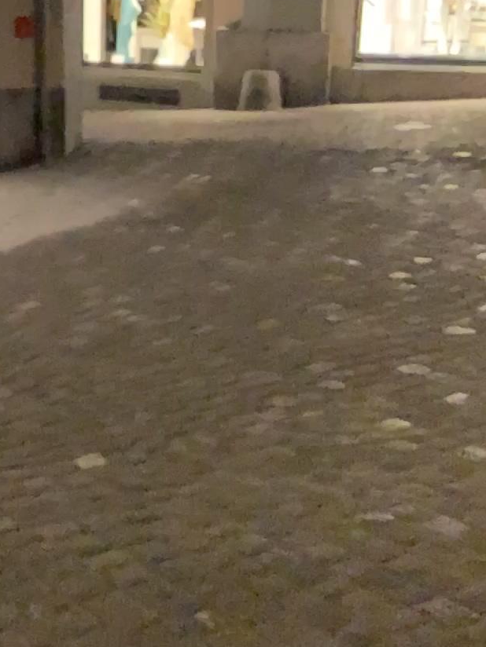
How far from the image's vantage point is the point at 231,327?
15.2 feet

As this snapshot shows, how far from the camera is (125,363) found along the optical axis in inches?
168

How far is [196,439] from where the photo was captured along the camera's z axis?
11.6ft

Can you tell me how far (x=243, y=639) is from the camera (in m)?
2.46

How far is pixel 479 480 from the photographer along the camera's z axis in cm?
321

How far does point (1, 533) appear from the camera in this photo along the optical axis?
297 centimetres

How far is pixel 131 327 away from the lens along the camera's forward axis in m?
4.69

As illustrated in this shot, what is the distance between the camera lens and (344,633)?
2479 mm
